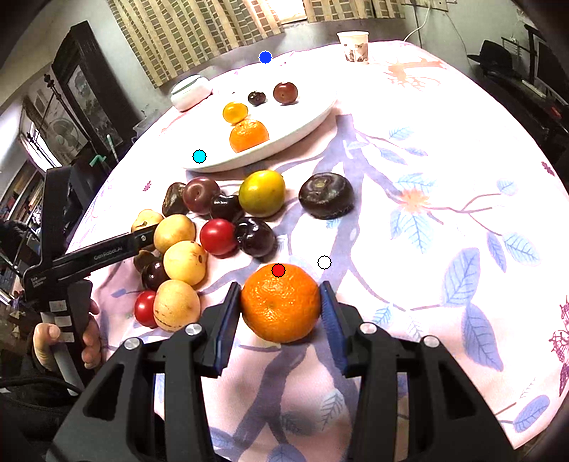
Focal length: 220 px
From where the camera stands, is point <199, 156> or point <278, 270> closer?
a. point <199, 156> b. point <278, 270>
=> b
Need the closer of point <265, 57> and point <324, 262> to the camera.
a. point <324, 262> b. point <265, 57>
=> a
